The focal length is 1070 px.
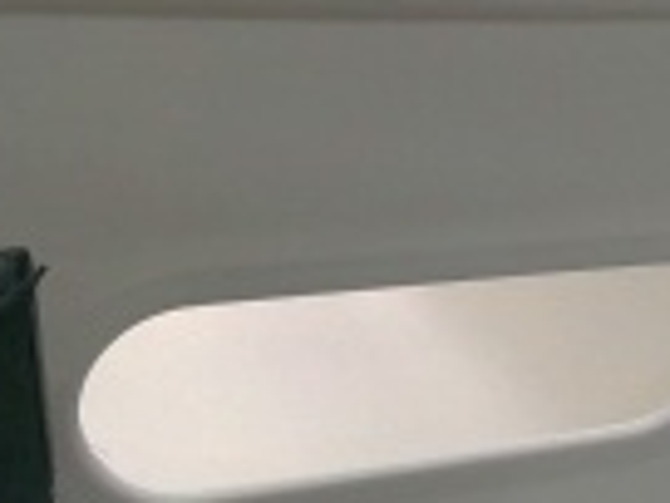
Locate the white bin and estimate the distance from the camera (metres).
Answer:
(238,81), 0.111 metres

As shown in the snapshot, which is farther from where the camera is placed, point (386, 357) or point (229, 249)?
point (386, 357)

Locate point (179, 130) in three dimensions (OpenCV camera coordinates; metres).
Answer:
(-0.016, -0.013, 0.112)

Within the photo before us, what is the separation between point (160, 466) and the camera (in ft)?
0.920

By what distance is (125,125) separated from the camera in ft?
0.362

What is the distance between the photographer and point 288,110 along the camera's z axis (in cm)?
11.4

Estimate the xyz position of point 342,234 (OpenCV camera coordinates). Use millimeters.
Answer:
(1, -2, 122)

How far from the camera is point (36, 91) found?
0.350 feet

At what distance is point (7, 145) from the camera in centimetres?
10.9

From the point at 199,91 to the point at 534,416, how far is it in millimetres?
197

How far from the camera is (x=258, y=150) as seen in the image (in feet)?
0.377

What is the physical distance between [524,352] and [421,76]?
0.195m

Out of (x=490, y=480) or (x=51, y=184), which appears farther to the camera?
(x=490, y=480)

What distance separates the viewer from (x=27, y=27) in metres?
0.104

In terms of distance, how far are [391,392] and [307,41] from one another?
0.216 m

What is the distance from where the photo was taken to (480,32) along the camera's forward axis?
115 mm
